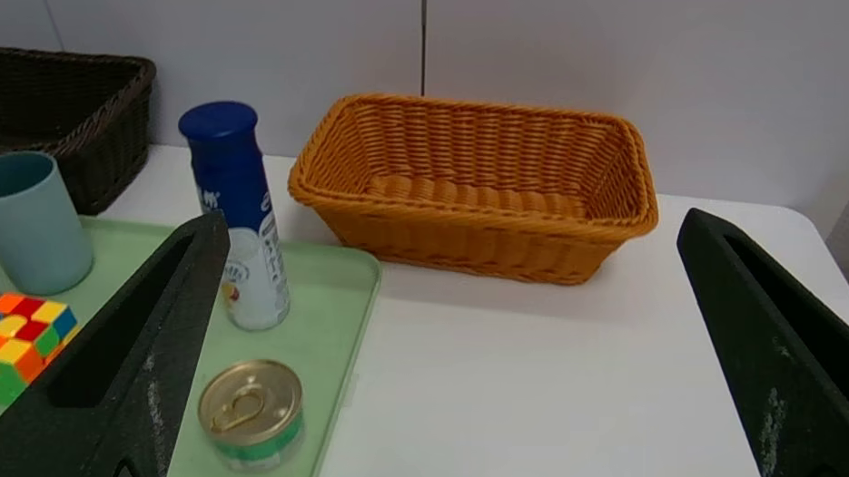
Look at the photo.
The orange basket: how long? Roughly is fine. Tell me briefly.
About 288 millimetres, I think.

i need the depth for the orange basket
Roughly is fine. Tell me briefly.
About 609 millimetres.

